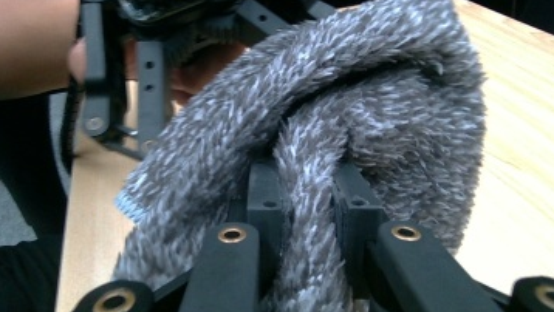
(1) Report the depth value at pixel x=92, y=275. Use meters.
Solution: Its depth is about 0.219m.
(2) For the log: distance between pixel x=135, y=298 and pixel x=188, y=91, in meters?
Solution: That's roughly 0.131m.
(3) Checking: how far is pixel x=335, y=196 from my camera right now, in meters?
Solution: The depth is 0.083m.
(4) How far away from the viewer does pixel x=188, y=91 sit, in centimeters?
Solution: It's 17.4cm away.
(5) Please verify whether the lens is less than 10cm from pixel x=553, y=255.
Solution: no
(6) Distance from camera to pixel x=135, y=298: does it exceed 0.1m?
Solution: no
